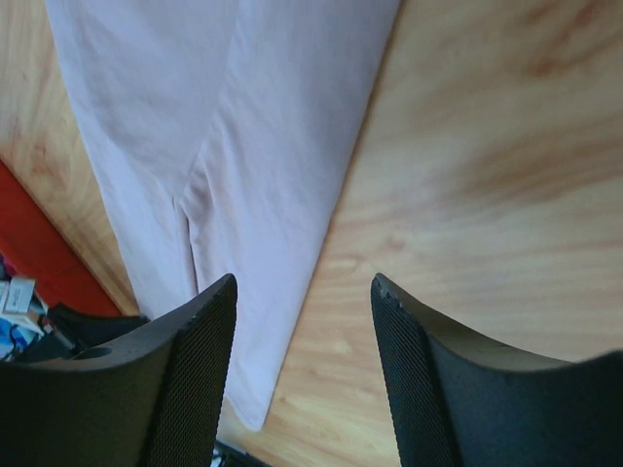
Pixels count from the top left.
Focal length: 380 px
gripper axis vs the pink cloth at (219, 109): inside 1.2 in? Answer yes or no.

No.

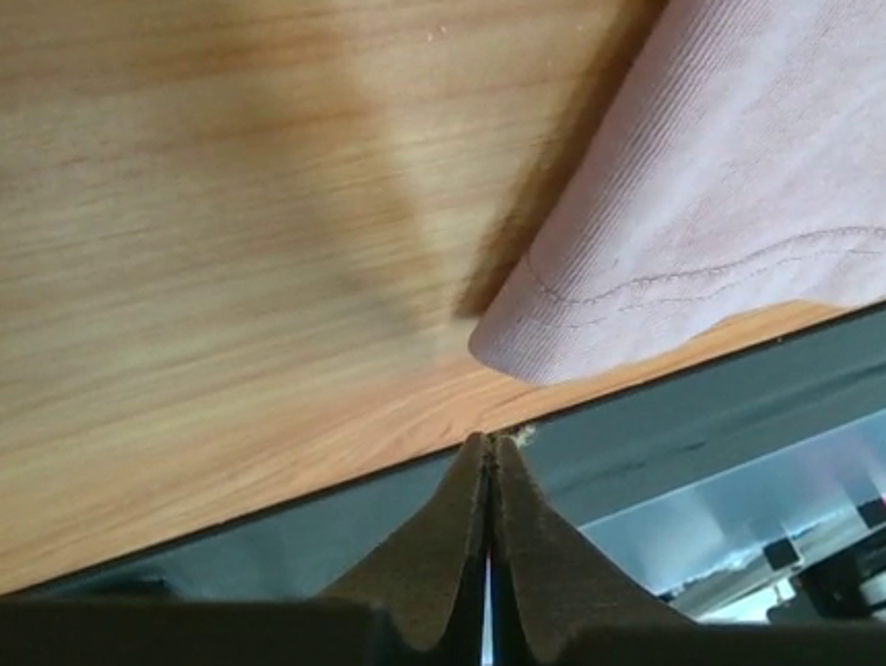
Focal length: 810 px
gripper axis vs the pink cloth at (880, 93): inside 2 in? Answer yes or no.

No.

